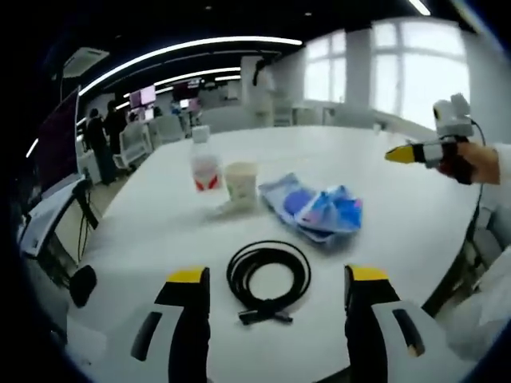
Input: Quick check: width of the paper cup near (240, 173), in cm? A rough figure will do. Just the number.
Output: 6
